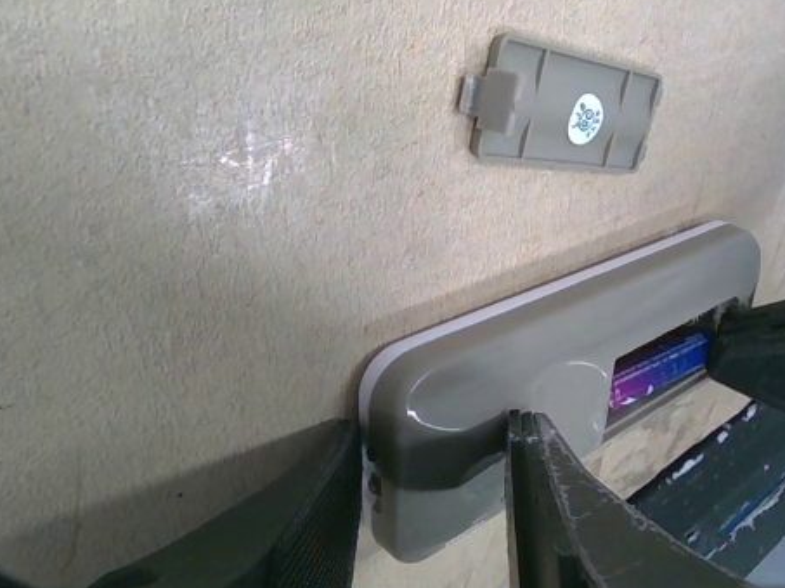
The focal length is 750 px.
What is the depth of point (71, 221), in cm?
9.9
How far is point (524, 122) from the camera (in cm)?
14.9
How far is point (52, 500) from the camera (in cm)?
11.2
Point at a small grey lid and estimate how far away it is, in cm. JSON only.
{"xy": [557, 104], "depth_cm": 15.4}
